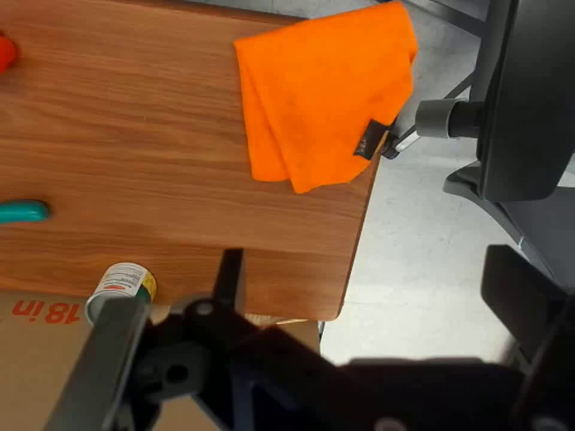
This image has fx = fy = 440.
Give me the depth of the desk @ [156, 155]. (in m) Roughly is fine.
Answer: Roughly 0.46 meters.
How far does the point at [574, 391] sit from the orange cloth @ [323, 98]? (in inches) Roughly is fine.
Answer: About 15 inches apart.
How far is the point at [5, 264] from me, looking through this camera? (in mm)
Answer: Roughly 522 millimeters.
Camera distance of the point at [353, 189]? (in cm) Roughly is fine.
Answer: 47 centimeters or so.
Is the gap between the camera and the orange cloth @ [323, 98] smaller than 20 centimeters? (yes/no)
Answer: No
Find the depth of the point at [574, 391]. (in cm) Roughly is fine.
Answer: The camera is 8 centimeters from the point at [574, 391].
